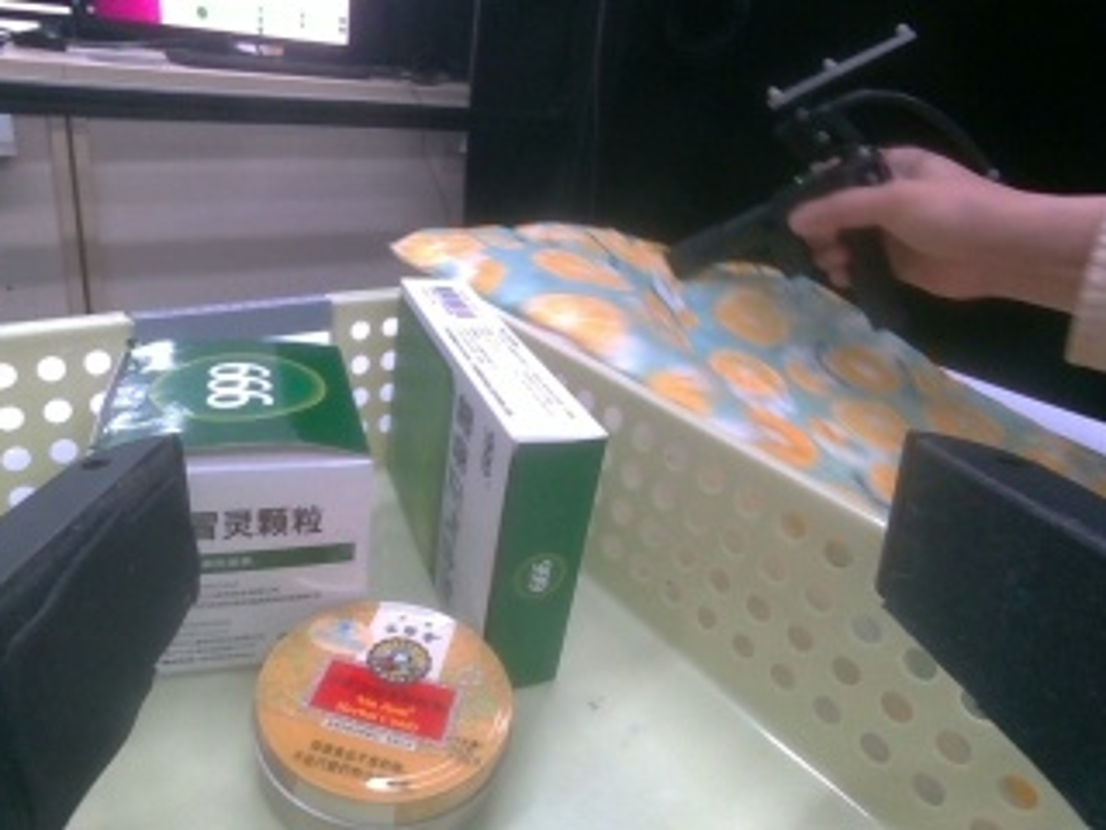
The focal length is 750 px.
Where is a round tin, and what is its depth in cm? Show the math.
Location: (385, 693)
Edge pixels: (257, 715), (509, 715)
Size in the image = 509 - 257 = 252 px
True size: about 6.6 cm
Depth = focal length * true size / size in the image = 750 * 6.6 / 252 = 19.6 cm
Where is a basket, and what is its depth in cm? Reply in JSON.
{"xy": [730, 551], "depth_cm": 24.0}
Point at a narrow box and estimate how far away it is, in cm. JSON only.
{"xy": [495, 454], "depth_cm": 21.0}
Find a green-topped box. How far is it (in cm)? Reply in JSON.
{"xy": [250, 395], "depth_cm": 23.2}
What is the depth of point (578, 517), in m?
0.21
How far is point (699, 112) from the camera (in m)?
1.21
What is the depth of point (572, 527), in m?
0.22
